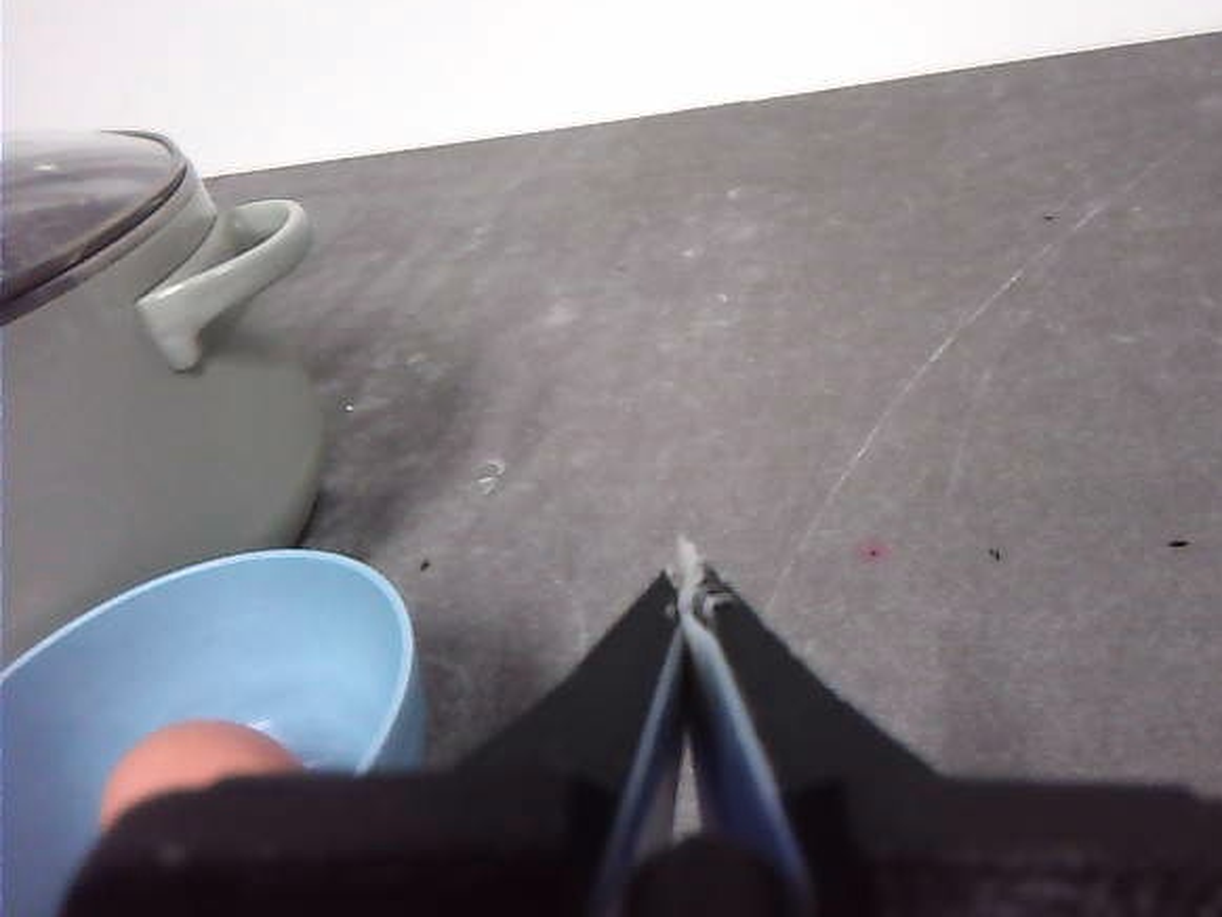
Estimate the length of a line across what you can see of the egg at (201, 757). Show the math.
Real size ≈ 4.2 cm
Edges: (107, 786), (267, 737)
Size in pixels = √((267 − 107)² + (786 − 737)²) = 167 px
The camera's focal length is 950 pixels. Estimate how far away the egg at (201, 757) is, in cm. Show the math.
Depth = focal length × real size ÷ size in pixels = 950 × 4.2 ÷ 167 = 23.9 cm
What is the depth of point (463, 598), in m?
0.327
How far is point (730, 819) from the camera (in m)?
0.095
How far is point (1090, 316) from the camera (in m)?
0.400
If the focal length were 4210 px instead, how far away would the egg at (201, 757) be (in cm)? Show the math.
Depth = focal length × real size ÷ size in pixels = 4210 × 4.2 ÷ 167 = 105.9 cm
